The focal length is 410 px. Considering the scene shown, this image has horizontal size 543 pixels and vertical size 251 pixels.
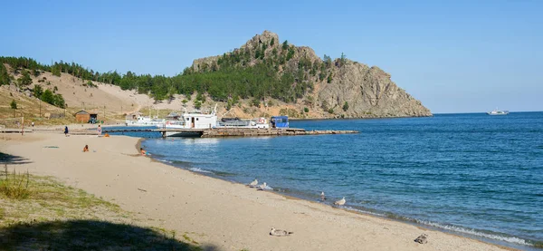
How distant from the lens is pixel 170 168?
32.1 m

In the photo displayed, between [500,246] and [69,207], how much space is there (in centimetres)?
1430

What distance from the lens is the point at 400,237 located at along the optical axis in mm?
14070

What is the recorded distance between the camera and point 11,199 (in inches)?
481

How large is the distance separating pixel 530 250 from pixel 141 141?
6178 cm

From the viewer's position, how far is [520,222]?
58.3ft

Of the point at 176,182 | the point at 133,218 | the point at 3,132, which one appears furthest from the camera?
the point at 3,132

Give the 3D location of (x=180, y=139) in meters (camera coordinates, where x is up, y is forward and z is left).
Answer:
(-2.64, 75.50, 16.59)

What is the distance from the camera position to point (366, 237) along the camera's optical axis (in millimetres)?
13758

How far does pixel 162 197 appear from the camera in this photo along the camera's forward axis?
59.6ft

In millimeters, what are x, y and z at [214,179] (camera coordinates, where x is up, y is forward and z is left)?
(-3567, 27188, 3775)

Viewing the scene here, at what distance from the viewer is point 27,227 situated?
960 cm

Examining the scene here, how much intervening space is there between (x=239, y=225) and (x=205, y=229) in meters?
1.62

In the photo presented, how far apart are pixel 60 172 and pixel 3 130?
50.4 metres

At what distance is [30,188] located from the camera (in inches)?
585

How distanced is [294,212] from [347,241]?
441 cm

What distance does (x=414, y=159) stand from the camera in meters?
45.2

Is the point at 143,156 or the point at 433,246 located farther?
the point at 143,156

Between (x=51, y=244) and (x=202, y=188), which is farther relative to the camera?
(x=202, y=188)

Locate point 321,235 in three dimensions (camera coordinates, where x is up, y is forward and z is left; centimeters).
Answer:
(-364, 1377, -167)

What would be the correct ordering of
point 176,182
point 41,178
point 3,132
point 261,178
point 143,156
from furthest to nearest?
point 3,132 → point 143,156 → point 261,178 → point 176,182 → point 41,178

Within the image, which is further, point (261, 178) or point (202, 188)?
point (261, 178)

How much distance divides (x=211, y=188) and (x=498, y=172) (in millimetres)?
24397
